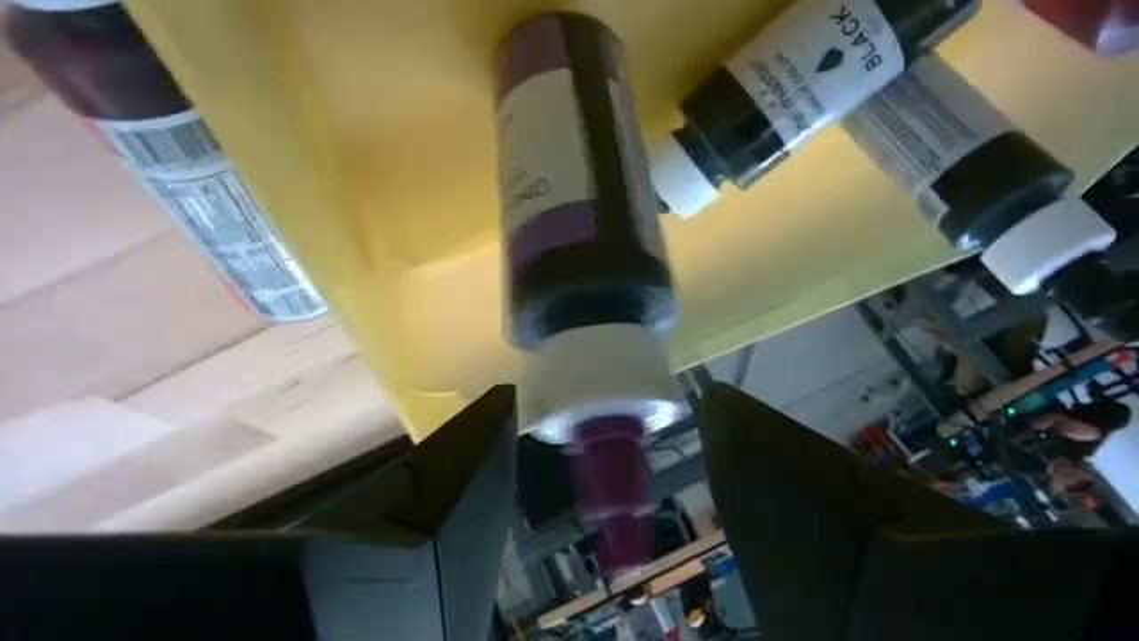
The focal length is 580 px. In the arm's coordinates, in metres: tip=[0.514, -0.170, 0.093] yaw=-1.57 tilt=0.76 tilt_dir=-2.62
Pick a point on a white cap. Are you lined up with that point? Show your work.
White cap: at (602, 376)
Going straight down, the gripper lands at: (453, 112)
Error right in the picture ≈ -0.003 m
Error up in the picture ≈ 0.010 m (measured parallel to the ground, though from here the point appears below the landing spot)
Picture right, in the arm's axes = (cos(yaw), sin(yaw)) = (cos(-1.57), sin(-1.57)) = (0.001, -1.000)
Picture up, in the arm's axes = (-sin(yaw), cos(yaw)) = (1.000, 0.001)
Move = error right × picture right + error up × picture up = -0.003 × (0.001, -1.000) + 0.010 × (1.000, 0.001) = (0.010, 0.003) m
Goal = tip + move = (0.514, -0.170) + (0.010, 0.003) = (0.524, -0.167) m
Length of the move = √(0.010² + 0.003²) = 0.010 m
Lined up (within 0.02 m)? 0.010 < 0.02, so yes
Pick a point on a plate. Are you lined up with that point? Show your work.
Plate: at (358, 143)
Going straight down, the gripper lands at: (453, 112)
Error right in the picture ≈ -0.026 m
Error up in the picture ≈ -0.001 m
Picture right, in the arm's axes = (cos(yaw), sin(yaw)) = (cos(-1.57), sin(-1.57)) = (0.001, -1.000)
Picture up, in the arm's axes = (-sin(yaw), cos(yaw)) = (1.000, 0.001)
Move = error right × picture right + error up × picture up = -0.026 × (0.001, -1.000) + (-0.001) × (1.000, 0.001) = (-0.001, 0.026) m
Goal = tip + move = (0.514, -0.170) + (-0.001, 0.026) = (0.513, -0.144) m
Length of the move = √((-0.001)² + 0.026²) = 0.026 m
Lined up (within 0.02 m)? 0.026 ≥ 0.02, so no
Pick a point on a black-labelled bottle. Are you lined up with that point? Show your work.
Black-labelled bottle: at (801, 81)
Going straight down, the gripper lands at: (453, 112)
Error right in the picture ≈ 0.089 m
Error up in the picture ≈ 0.003 m
Picture right, in the arm's axes = (cos(yaw), sin(yaw)) = (cos(-1.57), sin(-1.57)) = (0.001, -1.000)
Picture up, in the arm's axes = (-sin(yaw), cos(yaw)) = (1.000, 0.001)
Move = error right × picture right + error up × picture up = 0.089 × (0.001, -1.000) + 0.003 × (1.000, 0.001) = (0.003, -0.089) m
Goal = tip + move = (0.514, -0.170) + (0.003, -0.089) = (0.517, -0.259) m
Length of the move = √(0.003² + (-0.089)²) = 0.089 m
Lined up (within 0.02 m)? 0.089 ≥ 0.02, so no
